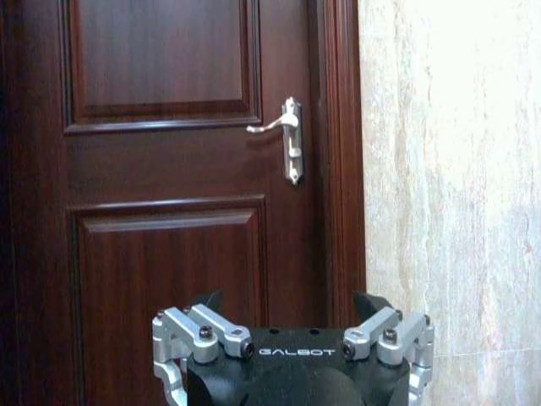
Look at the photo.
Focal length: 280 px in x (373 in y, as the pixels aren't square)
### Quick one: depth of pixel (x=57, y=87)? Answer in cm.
61

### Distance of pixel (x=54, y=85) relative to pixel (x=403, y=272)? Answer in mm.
806

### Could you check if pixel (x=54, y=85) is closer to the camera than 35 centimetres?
Nope.

